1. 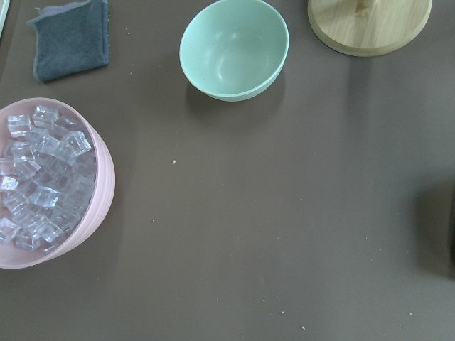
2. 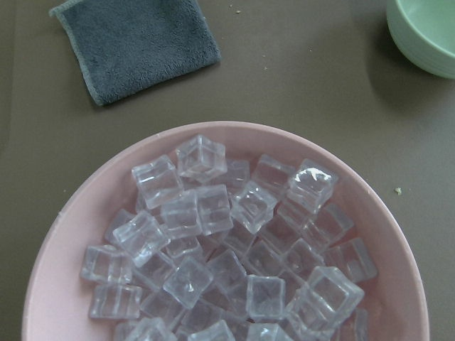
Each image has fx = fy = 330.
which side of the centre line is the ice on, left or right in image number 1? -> left
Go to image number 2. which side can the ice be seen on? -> left
